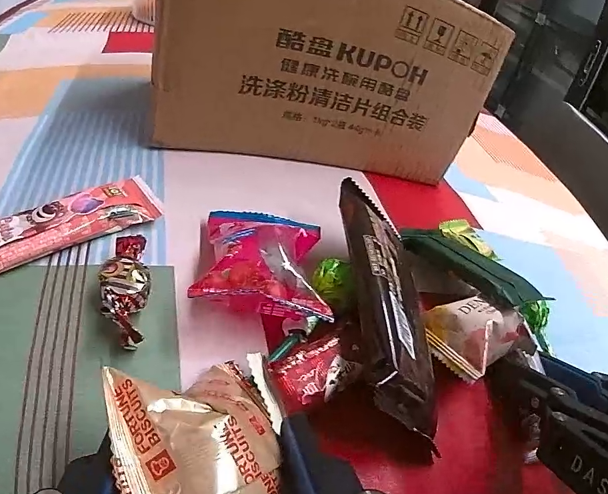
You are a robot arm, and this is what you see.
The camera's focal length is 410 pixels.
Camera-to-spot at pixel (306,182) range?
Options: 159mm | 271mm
271mm
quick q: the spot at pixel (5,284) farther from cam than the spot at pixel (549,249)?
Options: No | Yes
No
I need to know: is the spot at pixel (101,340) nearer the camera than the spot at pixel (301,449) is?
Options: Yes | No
No
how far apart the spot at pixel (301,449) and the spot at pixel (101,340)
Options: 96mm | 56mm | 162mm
96mm
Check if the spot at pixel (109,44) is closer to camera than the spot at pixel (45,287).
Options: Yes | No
No
